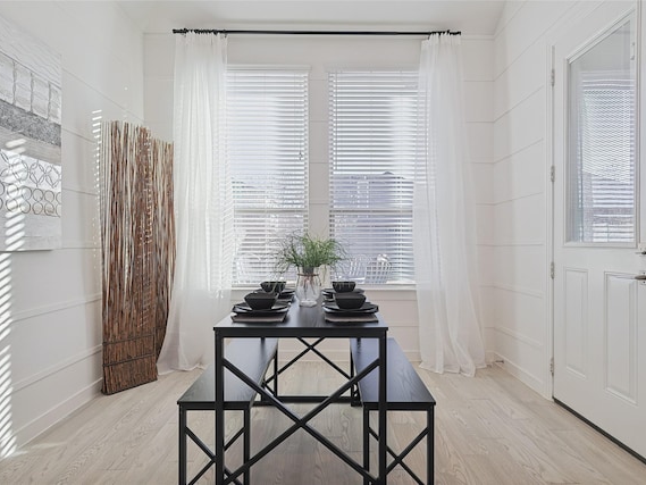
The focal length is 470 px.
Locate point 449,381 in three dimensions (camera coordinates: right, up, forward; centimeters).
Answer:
(93, -102, 346)

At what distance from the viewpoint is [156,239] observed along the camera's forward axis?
11.8 feet

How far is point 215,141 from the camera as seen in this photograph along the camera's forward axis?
3.81 m

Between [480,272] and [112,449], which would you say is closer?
[112,449]

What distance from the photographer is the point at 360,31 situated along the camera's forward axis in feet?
13.0

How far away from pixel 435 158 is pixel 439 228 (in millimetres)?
576

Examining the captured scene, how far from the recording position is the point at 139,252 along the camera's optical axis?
3.38 metres

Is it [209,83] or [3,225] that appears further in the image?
[209,83]

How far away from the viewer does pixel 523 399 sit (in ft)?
10.0

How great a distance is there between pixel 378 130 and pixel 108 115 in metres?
2.13

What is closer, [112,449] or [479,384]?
[112,449]

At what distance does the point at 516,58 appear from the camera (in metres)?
3.61

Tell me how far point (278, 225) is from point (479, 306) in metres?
1.80

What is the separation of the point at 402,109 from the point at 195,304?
237cm

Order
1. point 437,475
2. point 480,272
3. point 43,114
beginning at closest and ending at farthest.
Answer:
1. point 437,475
2. point 43,114
3. point 480,272

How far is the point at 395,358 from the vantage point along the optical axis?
7.93 ft

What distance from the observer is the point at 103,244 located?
3.15m

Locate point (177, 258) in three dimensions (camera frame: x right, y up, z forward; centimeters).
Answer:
(-116, -13, 374)

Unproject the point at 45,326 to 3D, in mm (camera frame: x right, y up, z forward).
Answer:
(-1548, -469, 2614)

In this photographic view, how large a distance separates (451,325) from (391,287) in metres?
0.58

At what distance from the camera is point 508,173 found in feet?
12.2

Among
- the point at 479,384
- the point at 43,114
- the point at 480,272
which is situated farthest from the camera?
the point at 480,272

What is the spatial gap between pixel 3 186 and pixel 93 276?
106cm
